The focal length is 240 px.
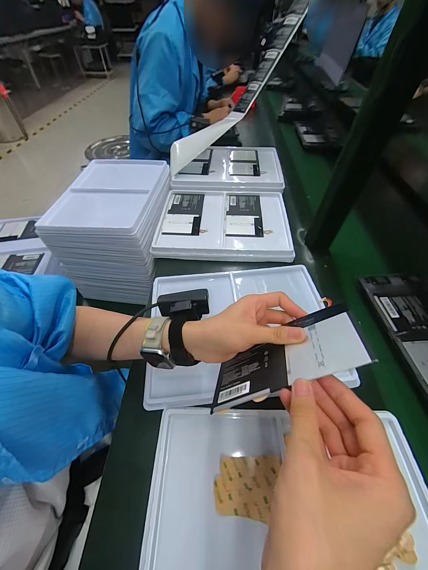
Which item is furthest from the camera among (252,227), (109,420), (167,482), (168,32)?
(168,32)

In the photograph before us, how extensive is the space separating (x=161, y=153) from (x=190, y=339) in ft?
2.673

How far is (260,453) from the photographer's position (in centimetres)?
32.5

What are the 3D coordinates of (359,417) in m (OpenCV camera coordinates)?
(0.112, 0.102, 0.193)

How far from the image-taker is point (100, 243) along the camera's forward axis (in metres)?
0.544

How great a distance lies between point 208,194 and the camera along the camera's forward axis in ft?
2.181

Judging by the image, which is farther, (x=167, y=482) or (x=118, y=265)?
(x=118, y=265)

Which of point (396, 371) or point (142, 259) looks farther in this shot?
point (142, 259)

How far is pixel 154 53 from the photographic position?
71.3 cm

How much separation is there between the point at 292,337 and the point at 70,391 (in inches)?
10.16

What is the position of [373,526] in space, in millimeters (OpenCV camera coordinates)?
(89, 135, 143)

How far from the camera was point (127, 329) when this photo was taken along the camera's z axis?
12.90 inches

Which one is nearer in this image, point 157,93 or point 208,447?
point 208,447

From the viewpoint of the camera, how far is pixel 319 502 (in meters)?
0.146

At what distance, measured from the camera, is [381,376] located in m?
0.415

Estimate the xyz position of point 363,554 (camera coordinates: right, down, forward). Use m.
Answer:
(0.081, 0.145, 0.139)

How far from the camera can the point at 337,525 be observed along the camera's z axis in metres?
0.142

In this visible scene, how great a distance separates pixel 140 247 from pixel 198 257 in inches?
5.38

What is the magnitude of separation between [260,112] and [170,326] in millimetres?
1296

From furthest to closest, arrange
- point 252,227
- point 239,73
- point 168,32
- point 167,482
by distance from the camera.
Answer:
point 239,73 → point 168,32 → point 252,227 → point 167,482

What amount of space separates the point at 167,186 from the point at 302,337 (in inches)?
23.09

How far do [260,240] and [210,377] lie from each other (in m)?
0.324

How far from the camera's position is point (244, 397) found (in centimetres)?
25.6
